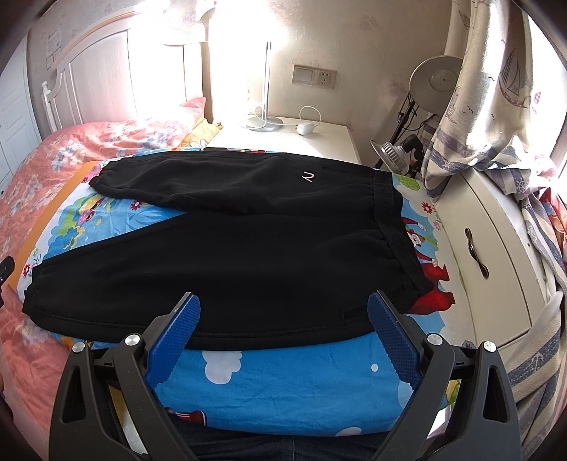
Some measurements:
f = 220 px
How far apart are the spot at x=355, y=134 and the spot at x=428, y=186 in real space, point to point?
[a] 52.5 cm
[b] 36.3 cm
[a] 52.5 cm

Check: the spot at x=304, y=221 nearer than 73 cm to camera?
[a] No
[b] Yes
[b] Yes

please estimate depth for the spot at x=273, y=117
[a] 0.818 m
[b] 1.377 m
[a] 0.818 m

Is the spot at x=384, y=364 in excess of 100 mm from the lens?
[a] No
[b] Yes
[b] Yes

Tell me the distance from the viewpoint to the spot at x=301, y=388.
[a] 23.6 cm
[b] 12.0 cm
[a] 23.6 cm

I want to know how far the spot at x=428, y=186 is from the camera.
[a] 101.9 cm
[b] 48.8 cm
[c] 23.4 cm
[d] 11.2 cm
[b] 48.8 cm

